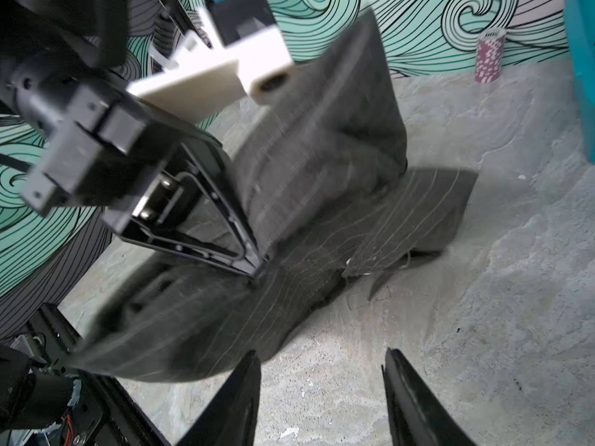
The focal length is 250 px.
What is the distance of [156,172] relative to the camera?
0.139 meters

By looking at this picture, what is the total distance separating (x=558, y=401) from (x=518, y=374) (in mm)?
30

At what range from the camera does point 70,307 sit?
589 mm

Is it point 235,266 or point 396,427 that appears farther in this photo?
point 235,266

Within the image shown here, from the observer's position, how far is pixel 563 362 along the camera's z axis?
20.5 centimetres

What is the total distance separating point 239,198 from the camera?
0.150 meters

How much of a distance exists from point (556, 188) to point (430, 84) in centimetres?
30.3

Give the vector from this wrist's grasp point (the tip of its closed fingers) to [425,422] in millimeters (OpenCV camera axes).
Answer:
(23, -4, -36)

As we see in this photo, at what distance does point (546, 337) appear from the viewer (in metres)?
0.218

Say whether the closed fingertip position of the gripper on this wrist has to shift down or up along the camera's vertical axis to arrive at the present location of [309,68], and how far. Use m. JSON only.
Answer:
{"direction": "up", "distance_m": 0.117}

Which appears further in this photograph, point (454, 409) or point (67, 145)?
point (454, 409)

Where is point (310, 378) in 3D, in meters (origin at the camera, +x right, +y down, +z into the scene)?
(0.017, 0.170, 0.294)

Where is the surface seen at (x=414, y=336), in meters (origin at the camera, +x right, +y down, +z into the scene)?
(0.131, 0.118, 0.268)

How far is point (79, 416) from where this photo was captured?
1.318 ft

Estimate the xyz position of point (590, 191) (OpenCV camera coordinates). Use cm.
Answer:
(34.4, -3.5, 26.0)

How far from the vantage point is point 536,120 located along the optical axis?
0.337m

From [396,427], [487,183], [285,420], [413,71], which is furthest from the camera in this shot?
[413,71]

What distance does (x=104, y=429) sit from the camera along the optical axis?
1.256 ft

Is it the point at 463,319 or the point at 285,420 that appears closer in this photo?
the point at 463,319

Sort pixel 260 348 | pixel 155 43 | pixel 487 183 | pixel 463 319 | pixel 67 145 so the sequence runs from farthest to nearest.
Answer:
1. pixel 155 43
2. pixel 487 183
3. pixel 463 319
4. pixel 260 348
5. pixel 67 145

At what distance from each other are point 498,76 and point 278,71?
0.486 meters

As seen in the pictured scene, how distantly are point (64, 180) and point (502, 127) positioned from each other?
19.55 inches

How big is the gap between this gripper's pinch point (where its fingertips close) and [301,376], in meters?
0.239

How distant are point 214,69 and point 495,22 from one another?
1.735 feet

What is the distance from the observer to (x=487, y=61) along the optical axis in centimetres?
39.3

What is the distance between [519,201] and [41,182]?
1.402 ft

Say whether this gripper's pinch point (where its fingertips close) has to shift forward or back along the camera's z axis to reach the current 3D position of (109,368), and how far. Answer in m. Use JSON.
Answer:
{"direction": "forward", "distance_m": 0.029}
